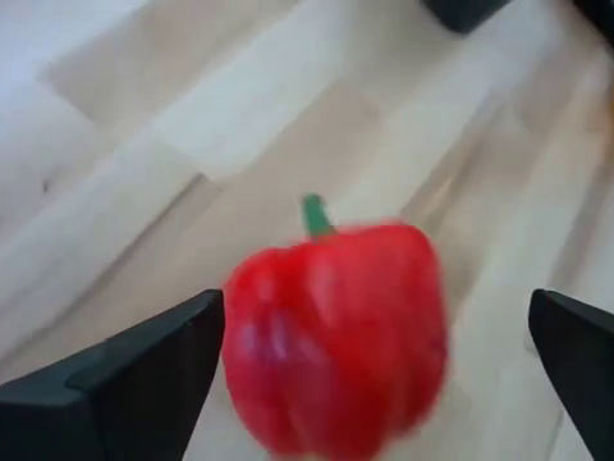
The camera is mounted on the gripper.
Operator: I want to know how far point x=105, y=278 is from the camera.
A: 1552 mm B: 341 mm C: 160 mm D: 727 mm
Robot: C
Operator: What is the depth value of point x=572, y=178?
A: 415 mm B: 257 mm C: 671 mm
Robot: B
Operator: Is it point x=550, y=288 or point x=196, y=297 that's closer to the camera?
A: point x=196, y=297 B: point x=550, y=288
Robot: A
Operator: what's the real distance point x=531, y=249 to point x=572, y=178
A: 67 mm B: 36 mm
Robot: A
Operator: Of point x=248, y=176 and point x=531, y=249, is the latter farther from the camera?
A: Yes B: No
Robot: A
Operator: What depth would a depth sensor at the camera report for point x=212, y=368?
A: 100 mm B: 47 mm
Robot: A
Operator: Point x=196, y=297 and point x=248, y=176: distance?
A: 94 mm B: 43 mm C: 64 mm
Robot: A
